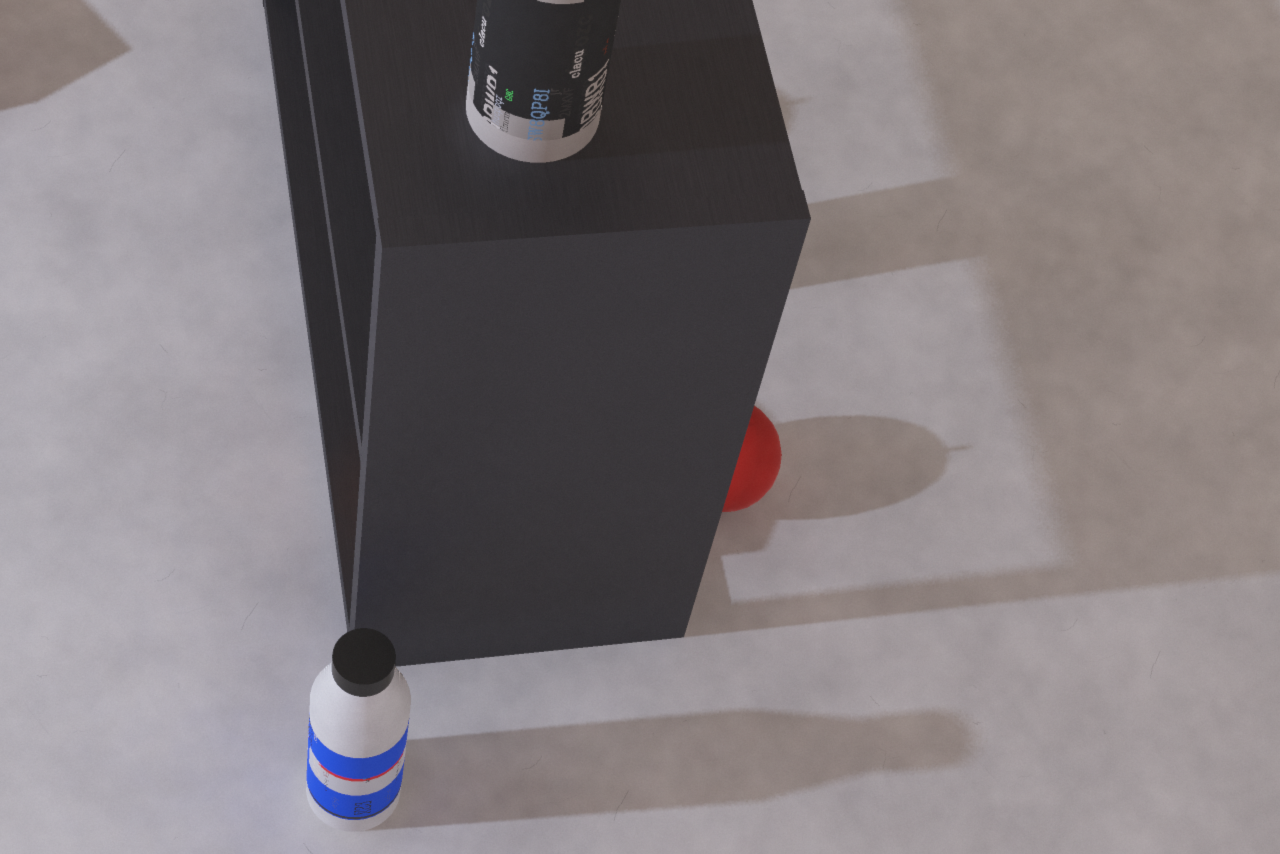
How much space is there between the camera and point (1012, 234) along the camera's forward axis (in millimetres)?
1594

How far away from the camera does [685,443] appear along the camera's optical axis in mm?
1234

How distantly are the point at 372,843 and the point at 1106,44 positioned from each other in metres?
0.74

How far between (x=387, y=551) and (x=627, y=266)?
248 mm

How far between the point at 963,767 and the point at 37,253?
60.7 centimetres

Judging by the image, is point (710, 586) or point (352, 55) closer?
point (352, 55)

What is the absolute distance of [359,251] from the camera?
4.198 feet

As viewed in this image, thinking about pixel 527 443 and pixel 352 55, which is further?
pixel 527 443

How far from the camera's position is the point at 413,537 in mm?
1265

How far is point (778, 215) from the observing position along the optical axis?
1.09 m

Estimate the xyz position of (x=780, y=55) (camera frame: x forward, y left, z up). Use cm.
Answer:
(164.9, -9.0, 23.8)

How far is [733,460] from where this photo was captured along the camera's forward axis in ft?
4.12

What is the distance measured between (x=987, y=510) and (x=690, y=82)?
447mm

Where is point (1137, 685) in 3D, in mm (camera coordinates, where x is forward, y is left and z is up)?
(1433, -278, -144)

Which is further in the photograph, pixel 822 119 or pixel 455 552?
pixel 822 119

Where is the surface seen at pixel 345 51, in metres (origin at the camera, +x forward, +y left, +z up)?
(1.347, 0.154, 0.197)

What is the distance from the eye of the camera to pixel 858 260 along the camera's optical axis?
1.57 meters

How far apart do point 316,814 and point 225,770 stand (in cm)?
5.4

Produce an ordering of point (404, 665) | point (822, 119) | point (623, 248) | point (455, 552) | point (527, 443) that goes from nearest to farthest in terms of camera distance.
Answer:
point (623, 248) < point (527, 443) < point (455, 552) < point (404, 665) < point (822, 119)

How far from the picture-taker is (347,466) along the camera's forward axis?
1426mm

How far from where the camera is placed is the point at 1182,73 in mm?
1685

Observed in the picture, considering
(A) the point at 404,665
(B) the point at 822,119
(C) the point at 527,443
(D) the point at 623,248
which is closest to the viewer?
(D) the point at 623,248

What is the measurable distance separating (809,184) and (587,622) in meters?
0.36
